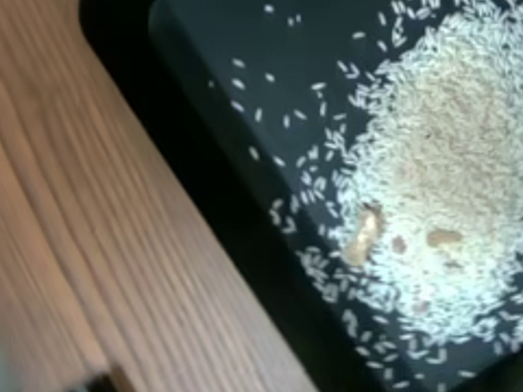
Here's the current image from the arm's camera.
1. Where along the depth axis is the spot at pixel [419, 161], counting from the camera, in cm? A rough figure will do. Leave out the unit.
33
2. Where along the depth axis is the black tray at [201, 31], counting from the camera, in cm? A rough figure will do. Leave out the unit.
38
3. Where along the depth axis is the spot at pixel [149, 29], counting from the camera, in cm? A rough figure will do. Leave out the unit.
39
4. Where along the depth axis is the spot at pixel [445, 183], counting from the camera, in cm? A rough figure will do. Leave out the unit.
33
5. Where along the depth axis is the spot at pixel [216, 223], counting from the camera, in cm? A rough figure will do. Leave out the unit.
37
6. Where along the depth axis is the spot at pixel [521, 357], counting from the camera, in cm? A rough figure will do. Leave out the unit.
32
